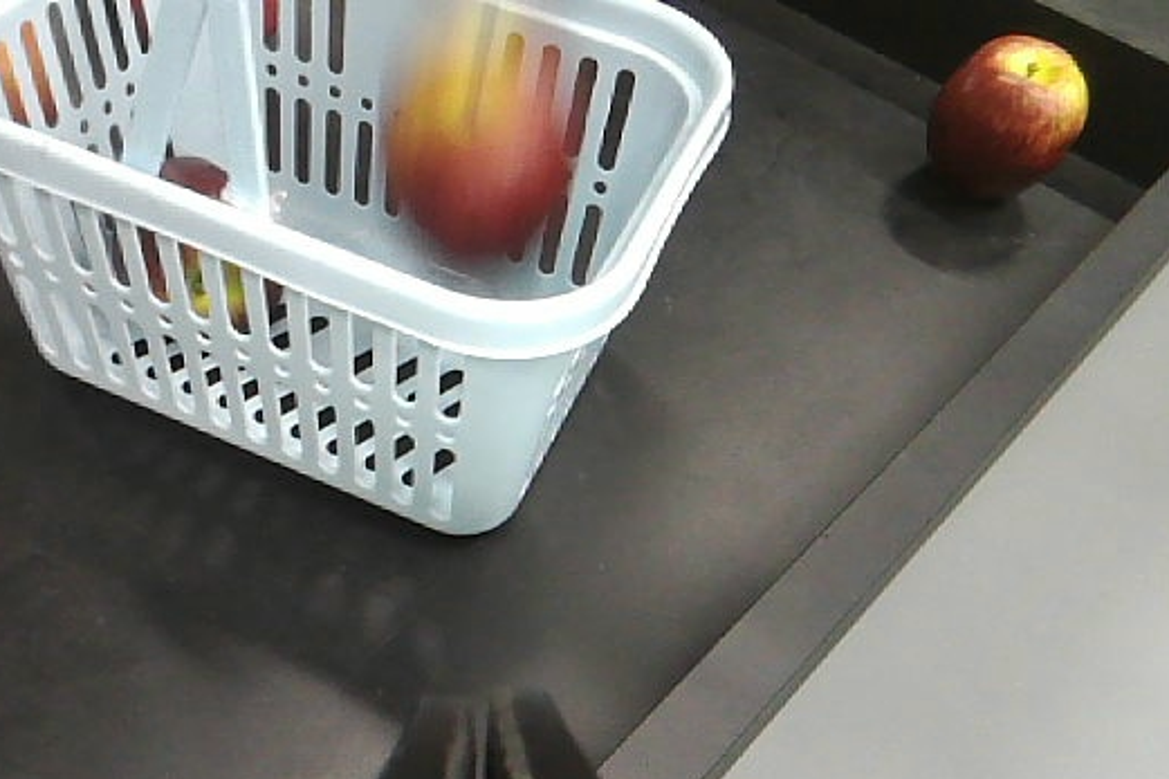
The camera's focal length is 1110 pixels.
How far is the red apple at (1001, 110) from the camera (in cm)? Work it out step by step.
Physical span ≈ 7.2 cm
Edges: (959, 68), (1055, 165)
Span in pixels = √((1055 - 959)² + (165 - 68)²) = 136 px
Distance = focal length · physical span / span in pixels = 1110 · 7.2 / 136 = 58.8 cm
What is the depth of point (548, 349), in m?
0.34
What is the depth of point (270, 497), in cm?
46.2
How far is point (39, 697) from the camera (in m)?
0.40
